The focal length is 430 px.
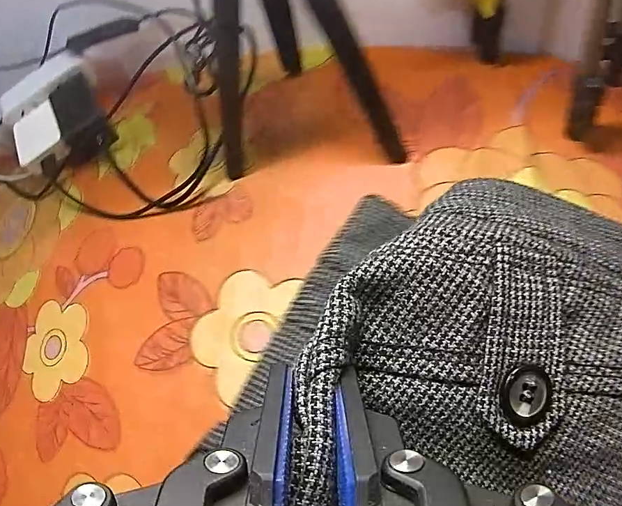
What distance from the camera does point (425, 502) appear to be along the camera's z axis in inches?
2.54

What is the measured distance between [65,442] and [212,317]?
0.403 ft

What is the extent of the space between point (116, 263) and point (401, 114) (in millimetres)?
213

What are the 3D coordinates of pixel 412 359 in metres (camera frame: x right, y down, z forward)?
(0.030, 0.032, 0.122)

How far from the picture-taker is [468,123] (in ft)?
0.849

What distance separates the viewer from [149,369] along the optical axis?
22.0cm

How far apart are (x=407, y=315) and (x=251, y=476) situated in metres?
0.071

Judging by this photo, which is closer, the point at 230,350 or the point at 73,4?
the point at 230,350

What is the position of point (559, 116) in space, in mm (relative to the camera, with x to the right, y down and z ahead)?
(171, -96, 249)

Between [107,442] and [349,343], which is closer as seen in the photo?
[349,343]

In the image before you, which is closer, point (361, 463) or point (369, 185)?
point (361, 463)

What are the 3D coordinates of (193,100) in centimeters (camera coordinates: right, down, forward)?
(-9.6, -12.6, 32.9)

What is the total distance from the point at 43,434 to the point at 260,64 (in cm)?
32.0

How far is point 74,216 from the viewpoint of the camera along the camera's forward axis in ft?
0.973

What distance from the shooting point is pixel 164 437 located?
0.200m

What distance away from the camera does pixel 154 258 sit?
0.842 ft

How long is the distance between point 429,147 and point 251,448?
0.220 metres

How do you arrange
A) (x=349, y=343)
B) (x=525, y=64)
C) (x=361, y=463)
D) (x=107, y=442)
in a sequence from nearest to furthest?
(x=361, y=463) < (x=349, y=343) < (x=107, y=442) < (x=525, y=64)

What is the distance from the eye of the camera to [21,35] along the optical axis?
31.3 cm

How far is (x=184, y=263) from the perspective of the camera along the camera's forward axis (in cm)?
25.0

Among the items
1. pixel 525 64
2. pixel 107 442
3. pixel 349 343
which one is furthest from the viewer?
pixel 525 64

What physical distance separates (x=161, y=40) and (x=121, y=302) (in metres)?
0.216

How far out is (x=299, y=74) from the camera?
1.033 feet
